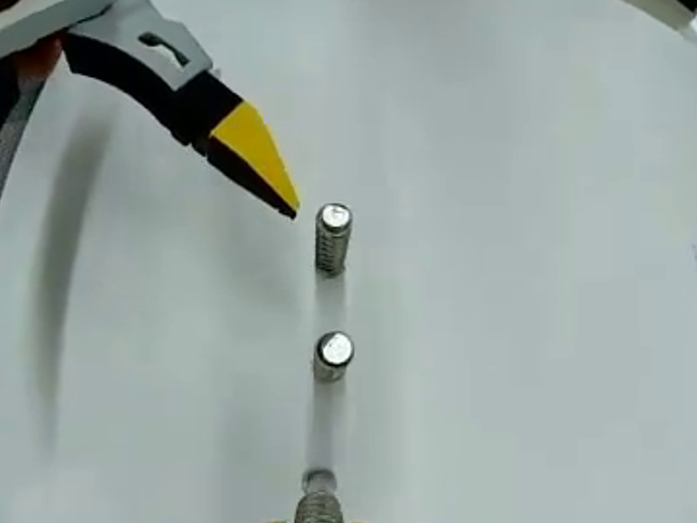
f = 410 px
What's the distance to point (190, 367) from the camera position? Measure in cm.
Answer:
19.8 cm
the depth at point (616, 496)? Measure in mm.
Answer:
192 mm
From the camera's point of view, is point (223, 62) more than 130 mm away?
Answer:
yes
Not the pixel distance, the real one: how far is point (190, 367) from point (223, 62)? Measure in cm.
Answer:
22.8 cm
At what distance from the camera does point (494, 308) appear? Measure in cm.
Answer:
22.7 cm
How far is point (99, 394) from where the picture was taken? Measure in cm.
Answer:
18.6 cm
